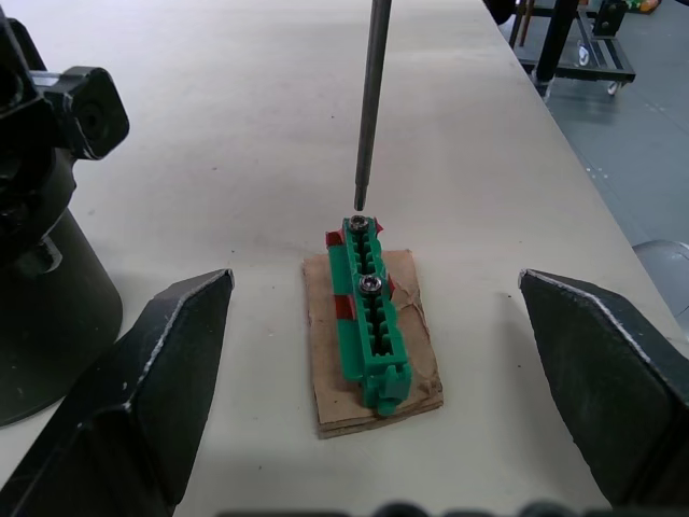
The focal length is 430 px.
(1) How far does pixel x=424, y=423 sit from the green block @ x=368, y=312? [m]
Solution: 0.026 m.
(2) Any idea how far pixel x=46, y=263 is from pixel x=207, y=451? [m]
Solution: 0.047 m.
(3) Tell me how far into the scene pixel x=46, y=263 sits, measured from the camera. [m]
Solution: 0.077 m.
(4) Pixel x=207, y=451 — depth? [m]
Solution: 0.085 m.
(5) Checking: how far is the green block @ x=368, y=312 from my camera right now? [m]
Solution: 0.093 m.
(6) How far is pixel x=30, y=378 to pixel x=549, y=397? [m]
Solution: 0.110 m.
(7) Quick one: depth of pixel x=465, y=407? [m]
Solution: 0.091 m.
